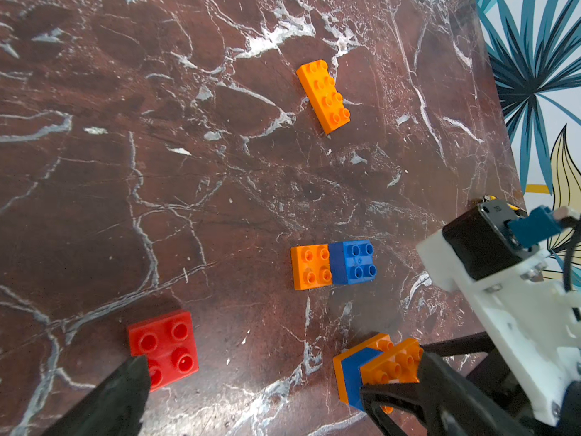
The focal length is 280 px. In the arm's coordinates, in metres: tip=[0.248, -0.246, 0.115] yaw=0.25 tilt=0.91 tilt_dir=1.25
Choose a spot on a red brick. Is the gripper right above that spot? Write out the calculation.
Red brick: at (165, 348)
Spot straight below the gripper: (190, 330)
Gap right in the picture ~ -0.019 m
Gap up in the picture ~ -0.005 m
Picture right, in the arm's axes = (cos(yaw), sin(yaw)) = (cos(0.25), sin(0.25)) = (0.969, 0.247)
Picture up, in the arm's axes = (-sin(yaw), cos(yaw)) = (-0.247, 0.969)
Move = gap right * picture right + gap up * picture up = -0.019 * (0.969, 0.247) + (-0.005) * (-0.247, 0.969) = (-0.017, -0.010) m
Target = tip + move = (0.248, -0.246) + (-0.017, -0.010) = (0.231, -0.256) m
Length of the move = sqrt((-0.017)**2 + (-0.010)**2) = 0.01972 m
Lined up (within 0.02 m)? 0.01972 < 0.02, so yes
